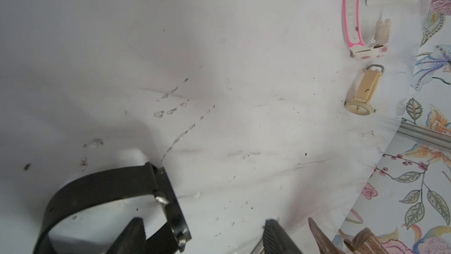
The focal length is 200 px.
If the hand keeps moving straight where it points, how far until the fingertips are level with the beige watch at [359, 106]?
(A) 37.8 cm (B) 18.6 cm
B
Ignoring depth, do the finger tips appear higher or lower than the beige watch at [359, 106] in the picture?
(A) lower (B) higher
A
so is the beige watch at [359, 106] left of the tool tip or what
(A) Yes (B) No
B
